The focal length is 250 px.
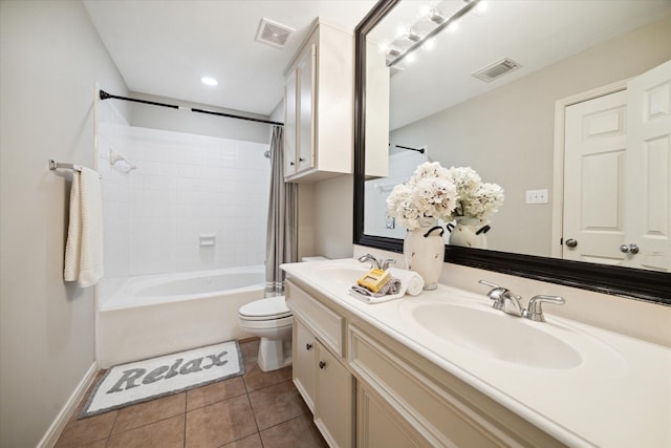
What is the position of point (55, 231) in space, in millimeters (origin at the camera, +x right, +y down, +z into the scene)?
(-1451, 38, 1304)

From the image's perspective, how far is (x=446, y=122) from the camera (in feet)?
3.79

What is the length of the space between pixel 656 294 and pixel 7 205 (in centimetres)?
210

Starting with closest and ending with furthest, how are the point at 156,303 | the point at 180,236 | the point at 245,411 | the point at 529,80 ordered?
the point at 529,80, the point at 245,411, the point at 156,303, the point at 180,236

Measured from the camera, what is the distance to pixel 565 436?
346mm

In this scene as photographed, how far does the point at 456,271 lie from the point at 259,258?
2.69 metres

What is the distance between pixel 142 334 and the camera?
1.95m

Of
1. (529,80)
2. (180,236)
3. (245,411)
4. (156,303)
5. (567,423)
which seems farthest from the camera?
(180,236)

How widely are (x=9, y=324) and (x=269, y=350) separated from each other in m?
1.30

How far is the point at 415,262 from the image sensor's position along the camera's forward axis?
103 centimetres

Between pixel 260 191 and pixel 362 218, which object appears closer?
pixel 362 218

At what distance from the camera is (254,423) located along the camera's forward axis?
1386 millimetres

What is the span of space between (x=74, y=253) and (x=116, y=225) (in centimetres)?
104

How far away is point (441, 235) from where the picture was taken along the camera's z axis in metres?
1.04

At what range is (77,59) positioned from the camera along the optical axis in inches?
60.1

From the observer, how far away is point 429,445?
599mm

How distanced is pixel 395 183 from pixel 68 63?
6.53 ft

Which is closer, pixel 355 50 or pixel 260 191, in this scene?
pixel 355 50

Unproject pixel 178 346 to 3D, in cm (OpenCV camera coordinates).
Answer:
(-127, 100, 205)

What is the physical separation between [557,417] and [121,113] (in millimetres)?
3359

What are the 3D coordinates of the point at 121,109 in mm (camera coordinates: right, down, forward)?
(-2024, -1079, 2379)

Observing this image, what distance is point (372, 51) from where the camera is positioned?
5.29 feet

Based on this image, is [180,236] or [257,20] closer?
[257,20]
